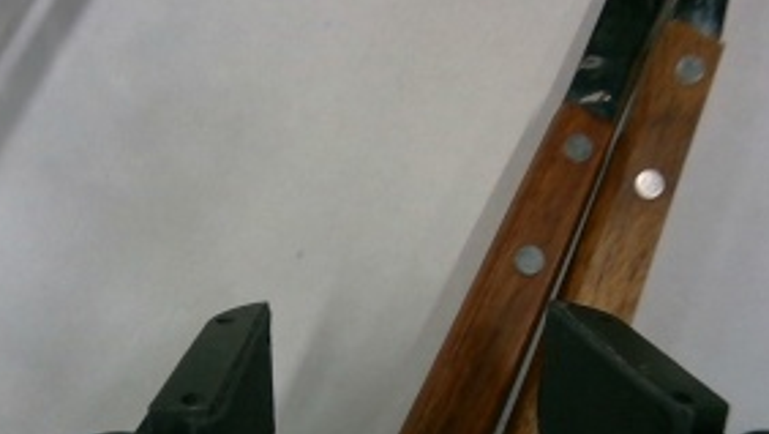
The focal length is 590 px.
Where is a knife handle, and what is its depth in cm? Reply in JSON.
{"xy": [454, 416], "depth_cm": 11.5}
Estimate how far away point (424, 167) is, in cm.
13.3
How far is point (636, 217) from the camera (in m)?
0.120
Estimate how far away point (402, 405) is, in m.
0.124
